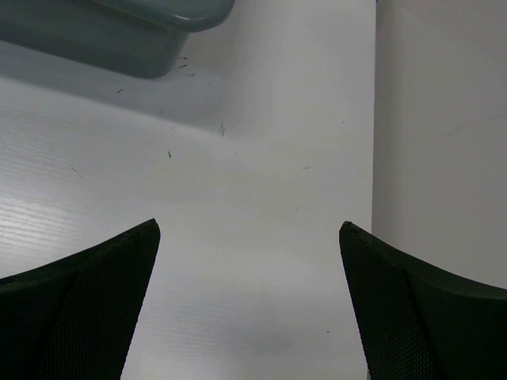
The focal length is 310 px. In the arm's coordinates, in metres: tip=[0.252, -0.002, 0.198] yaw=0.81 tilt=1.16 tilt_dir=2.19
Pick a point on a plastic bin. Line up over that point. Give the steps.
Plastic bin: at (132, 37)
Where the gripper would land: (183, 249)
Error right in the picture ≈ -0.069 m
Error up in the picture ≈ 0.181 m
Picture right, in the arm's axes = (cos(yaw), sin(yaw)) = (cos(0.81), sin(0.81)) = (0.689, 0.724)
Picture up, in the arm's axes = (-sin(yaw), cos(yaw)) = (-0.724, 0.689)
Move = error right * picture right + error up * picture up = -0.069 * (0.689, 0.724) + 0.181 * (-0.724, 0.689) = (-0.179, 0.075) m
New position = tip + move = (0.252, -0.002) + (-0.179, 0.075) = (0.073, 0.073) m
Length of the move = sqrt((-0.179)^2 + 0.075^2) = 0.194 m
Lined up to begin with (within 0.02 m)? 0.194 >= 0.02, so no
